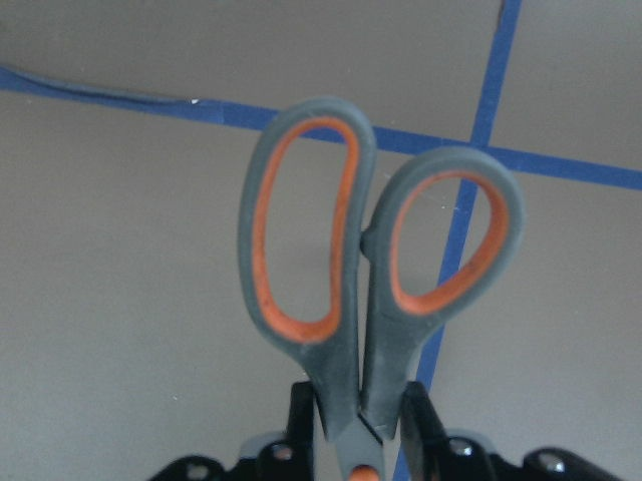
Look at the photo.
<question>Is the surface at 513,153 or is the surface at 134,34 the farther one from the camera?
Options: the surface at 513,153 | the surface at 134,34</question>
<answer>the surface at 513,153</answer>
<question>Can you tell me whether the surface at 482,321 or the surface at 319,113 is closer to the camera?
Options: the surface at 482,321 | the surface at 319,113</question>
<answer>the surface at 319,113</answer>
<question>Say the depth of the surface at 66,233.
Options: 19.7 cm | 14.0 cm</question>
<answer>19.7 cm</answer>
